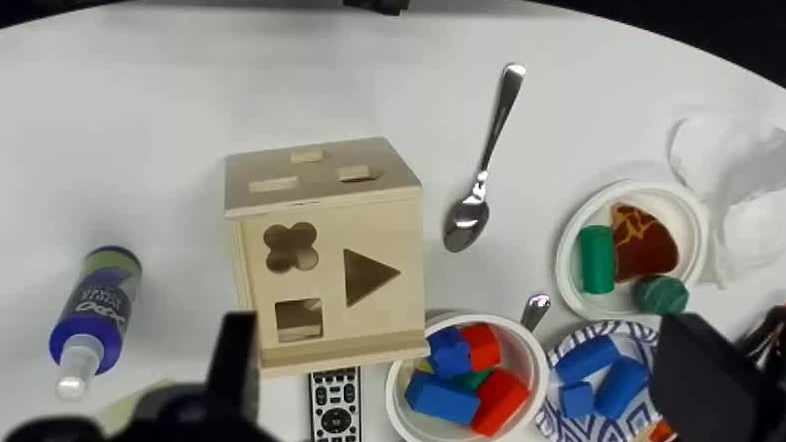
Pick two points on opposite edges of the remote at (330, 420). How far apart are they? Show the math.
Real size ≈ 5.0 cm
Edges: (311, 421), (360, 419)
Apparent size = √((360 − 311)² + (421 − 419)²) = 49 px
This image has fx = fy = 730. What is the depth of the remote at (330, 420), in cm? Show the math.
Depth = focal length × real size ÷ apparent size = 730 × 5.0 ÷ 49 = 74.5 cm
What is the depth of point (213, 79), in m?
0.60
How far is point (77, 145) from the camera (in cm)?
61.2
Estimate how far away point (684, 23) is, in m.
1.40
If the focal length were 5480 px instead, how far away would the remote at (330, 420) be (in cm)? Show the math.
Depth = focal length × real size ÷ apparent size = 5480 × 5.0 ÷ 49 = 559.2 cm
